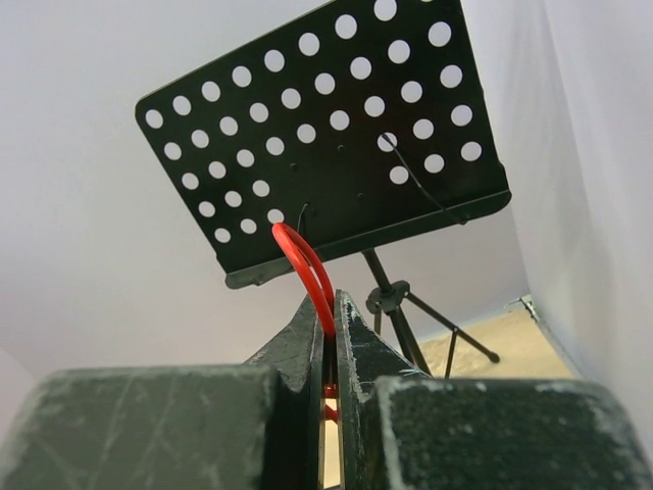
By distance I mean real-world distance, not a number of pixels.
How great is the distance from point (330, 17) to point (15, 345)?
104.1cm

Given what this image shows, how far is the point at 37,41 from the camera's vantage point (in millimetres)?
644

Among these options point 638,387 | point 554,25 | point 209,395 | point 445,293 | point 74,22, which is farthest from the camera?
point 445,293

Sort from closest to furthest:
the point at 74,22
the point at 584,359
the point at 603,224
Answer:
the point at 603,224 → the point at 74,22 → the point at 584,359

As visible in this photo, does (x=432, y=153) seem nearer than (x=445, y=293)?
Yes

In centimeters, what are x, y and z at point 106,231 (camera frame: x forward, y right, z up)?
(81.4, -46.6, 4.1)

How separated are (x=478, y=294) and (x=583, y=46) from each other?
60.6 centimetres

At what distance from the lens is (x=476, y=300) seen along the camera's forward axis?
3.013ft

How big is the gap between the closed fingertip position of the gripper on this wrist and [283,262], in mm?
412

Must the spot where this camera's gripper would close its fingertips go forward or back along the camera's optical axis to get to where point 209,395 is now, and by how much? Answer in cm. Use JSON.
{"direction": "back", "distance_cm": 11.7}

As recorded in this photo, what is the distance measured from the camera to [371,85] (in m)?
0.44

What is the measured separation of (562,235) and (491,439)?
26.25 inches

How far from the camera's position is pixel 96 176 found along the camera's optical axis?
2.489 feet

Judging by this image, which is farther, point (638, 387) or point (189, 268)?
point (189, 268)

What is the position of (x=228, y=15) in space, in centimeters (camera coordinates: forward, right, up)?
(63.3, -17.0, 37.5)

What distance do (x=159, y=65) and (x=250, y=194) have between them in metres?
0.33

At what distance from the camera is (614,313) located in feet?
1.74

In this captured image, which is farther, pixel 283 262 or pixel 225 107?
pixel 283 262

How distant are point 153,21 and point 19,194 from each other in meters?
0.43

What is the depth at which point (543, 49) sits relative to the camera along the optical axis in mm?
462

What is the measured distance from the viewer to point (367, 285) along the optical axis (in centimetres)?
89.7

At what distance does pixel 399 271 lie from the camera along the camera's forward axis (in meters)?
0.88

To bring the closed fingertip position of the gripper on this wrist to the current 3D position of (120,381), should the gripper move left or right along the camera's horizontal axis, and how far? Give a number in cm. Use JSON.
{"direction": "left", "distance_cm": 1.6}

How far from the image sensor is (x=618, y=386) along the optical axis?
1.956ft

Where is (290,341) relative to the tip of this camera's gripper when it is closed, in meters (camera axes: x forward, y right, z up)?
(-0.055, -0.009, -0.003)

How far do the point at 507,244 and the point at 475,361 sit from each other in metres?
0.26

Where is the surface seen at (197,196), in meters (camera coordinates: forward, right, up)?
(0.538, -0.184, 0.073)
